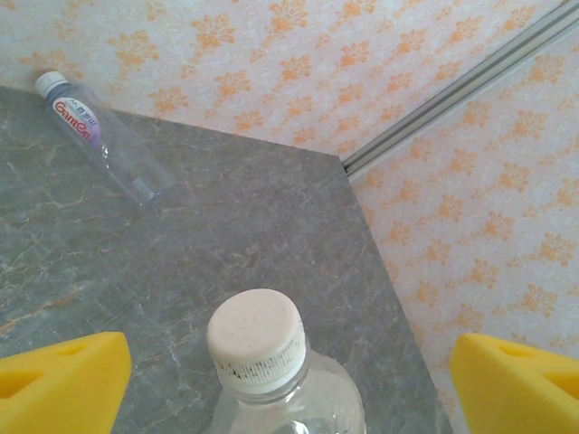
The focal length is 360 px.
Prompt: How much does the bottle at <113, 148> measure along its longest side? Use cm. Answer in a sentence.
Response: I'd put the bottle at <113, 148> at 17.9 cm.

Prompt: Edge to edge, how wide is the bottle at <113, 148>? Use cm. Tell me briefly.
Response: 5.4 cm or so.

